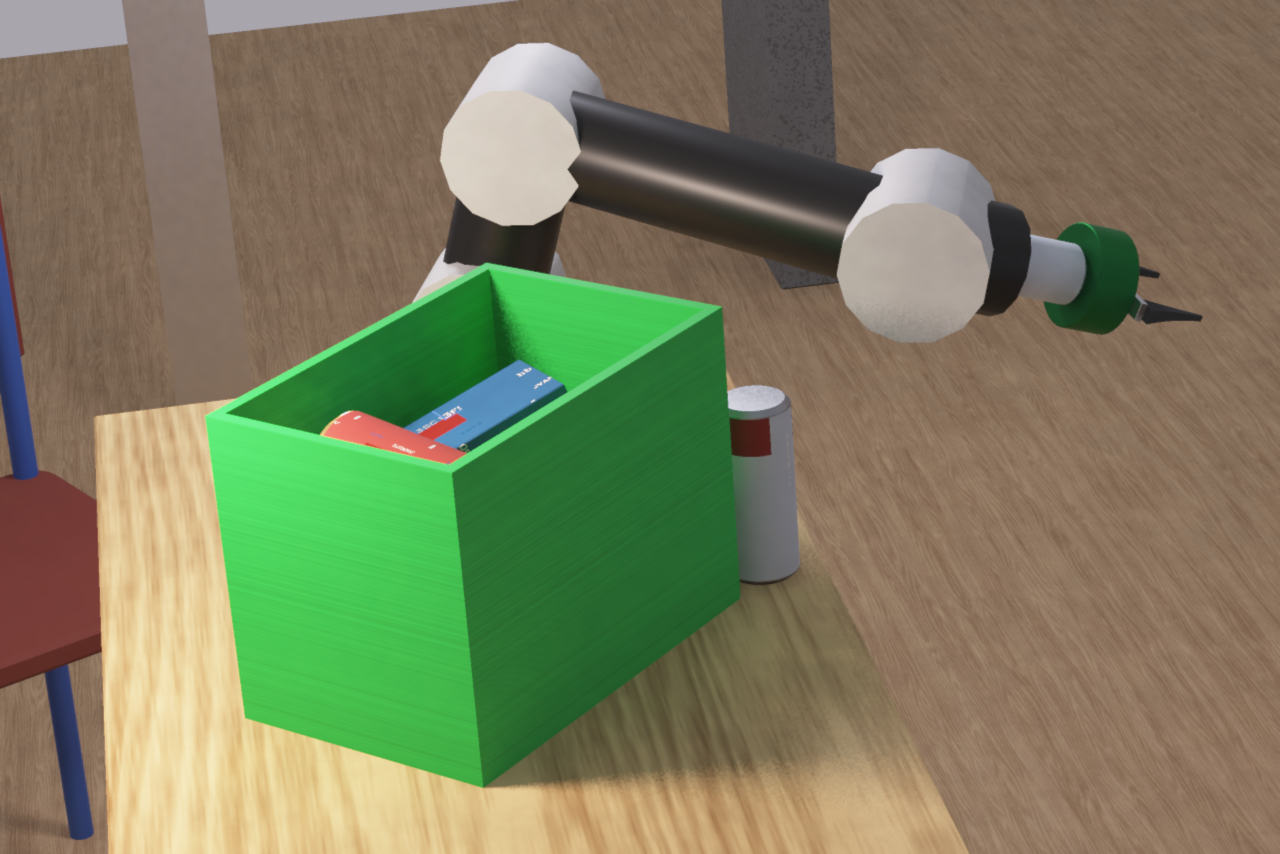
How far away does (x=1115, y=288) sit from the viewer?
246.7 cm

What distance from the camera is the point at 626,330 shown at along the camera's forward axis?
2.30m

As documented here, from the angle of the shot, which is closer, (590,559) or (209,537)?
(590,559)

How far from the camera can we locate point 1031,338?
507.2 centimetres

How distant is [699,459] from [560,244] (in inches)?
131.94

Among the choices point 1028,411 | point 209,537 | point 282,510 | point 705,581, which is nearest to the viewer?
point 282,510

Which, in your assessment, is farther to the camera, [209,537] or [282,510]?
[209,537]

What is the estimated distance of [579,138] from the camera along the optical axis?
8.215ft

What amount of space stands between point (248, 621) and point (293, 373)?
0.543 ft

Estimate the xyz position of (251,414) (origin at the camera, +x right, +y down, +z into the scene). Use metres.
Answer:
(-0.252, -0.008, 2.162)

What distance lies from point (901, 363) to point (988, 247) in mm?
2623

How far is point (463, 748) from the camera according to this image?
6.934 feet

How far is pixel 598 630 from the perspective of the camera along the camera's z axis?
2.19m

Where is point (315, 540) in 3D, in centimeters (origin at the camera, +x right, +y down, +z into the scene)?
(-20.6, 7.2, 212.1)

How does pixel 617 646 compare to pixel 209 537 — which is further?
pixel 209 537

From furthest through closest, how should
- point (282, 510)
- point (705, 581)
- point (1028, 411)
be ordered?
1. point (1028, 411)
2. point (705, 581)
3. point (282, 510)

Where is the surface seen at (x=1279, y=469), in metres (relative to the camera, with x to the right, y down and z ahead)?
(0.878, 0.058, 4.579)

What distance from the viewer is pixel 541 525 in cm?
211.9

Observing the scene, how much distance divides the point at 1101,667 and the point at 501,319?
188.9 centimetres

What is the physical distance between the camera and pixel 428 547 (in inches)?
81.29

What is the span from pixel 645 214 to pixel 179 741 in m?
0.56

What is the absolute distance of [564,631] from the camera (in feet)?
7.09

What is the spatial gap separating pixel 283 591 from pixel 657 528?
10.11 inches
